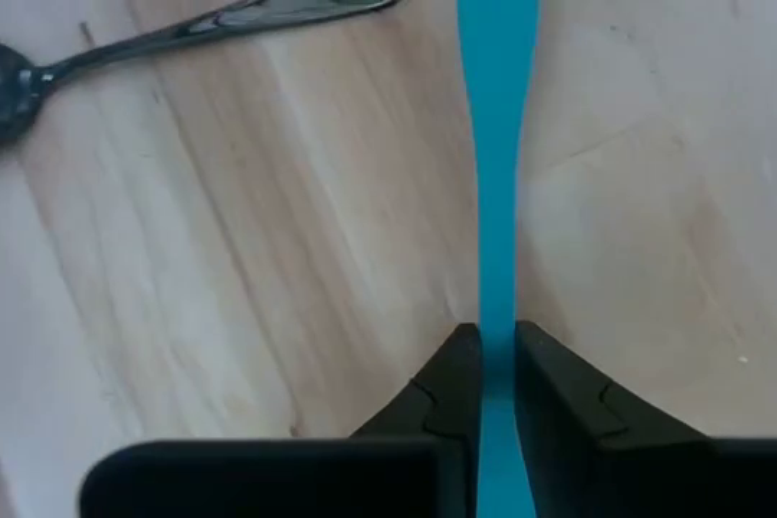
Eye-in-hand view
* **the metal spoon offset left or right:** Left: 13.9 cm.
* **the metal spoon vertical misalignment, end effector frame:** Up: 5.9 cm.
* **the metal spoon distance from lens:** 13.8 cm.
